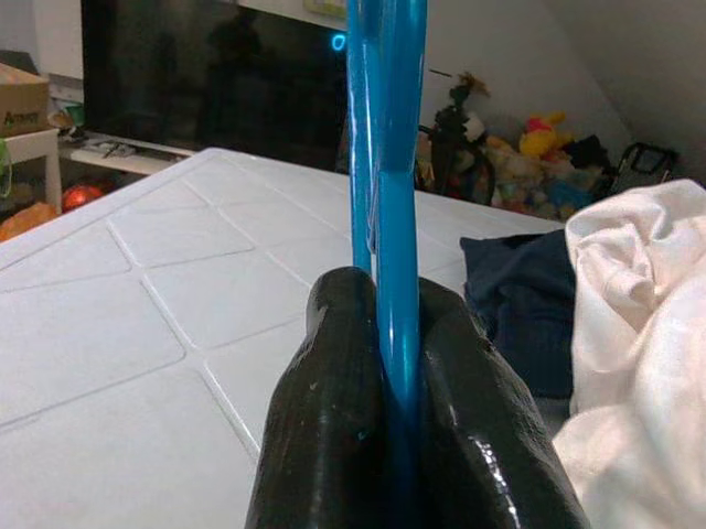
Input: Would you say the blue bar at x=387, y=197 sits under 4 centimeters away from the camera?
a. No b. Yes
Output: a. No
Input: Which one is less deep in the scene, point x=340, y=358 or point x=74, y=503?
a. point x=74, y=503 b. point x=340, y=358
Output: b. point x=340, y=358
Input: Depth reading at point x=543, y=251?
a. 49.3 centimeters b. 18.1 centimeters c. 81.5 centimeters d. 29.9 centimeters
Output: d. 29.9 centimeters
